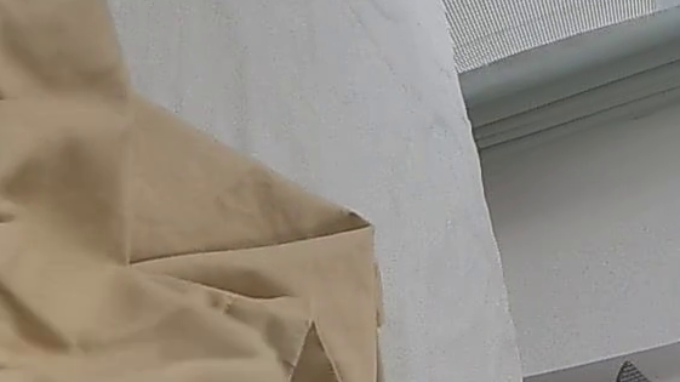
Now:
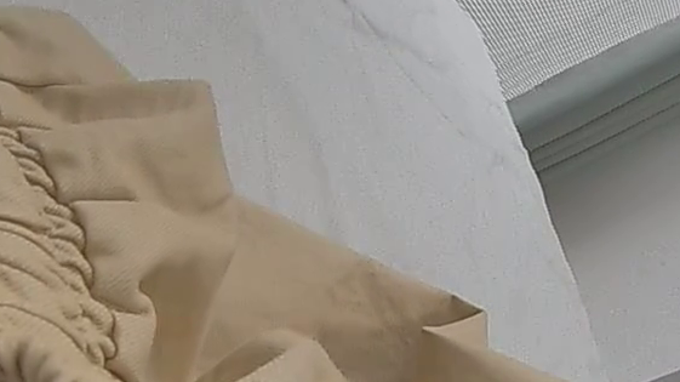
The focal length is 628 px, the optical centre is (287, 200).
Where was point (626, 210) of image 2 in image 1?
[562, 199]
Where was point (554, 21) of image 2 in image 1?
[517, 2]
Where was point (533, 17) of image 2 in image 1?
out of view
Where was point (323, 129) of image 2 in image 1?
[249, 43]
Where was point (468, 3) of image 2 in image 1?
out of view
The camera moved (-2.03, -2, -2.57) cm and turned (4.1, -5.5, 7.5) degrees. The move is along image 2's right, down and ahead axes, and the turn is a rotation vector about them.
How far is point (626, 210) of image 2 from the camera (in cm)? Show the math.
In image 1: (562, 199)
Lens distortion: too large to triangulate
Depth ≈ 189.9 cm
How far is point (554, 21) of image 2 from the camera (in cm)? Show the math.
In image 1: (517, 2)
Lens distortion: too large to triangulate
Depth ≈ 165.5 cm
